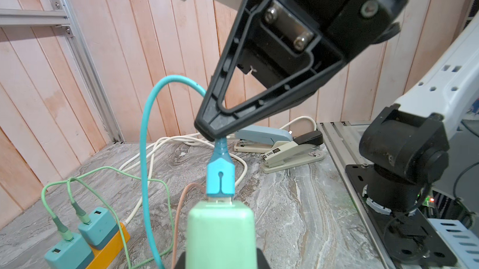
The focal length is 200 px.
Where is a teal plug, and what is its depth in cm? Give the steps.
Position in the image: (97, 232)
Opposite edges: (88, 217), (110, 239)
Size in pixels = √((110 − 88)² + (239 − 217)²) = 31 px
Physical size ≈ 4.6 cm
Depth = focal length × physical size / size in pixels = 200 × 4.6 / 31 = 29.7 cm
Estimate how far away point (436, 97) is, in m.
0.249
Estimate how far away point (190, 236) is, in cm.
7.3
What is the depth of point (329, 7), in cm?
9.9
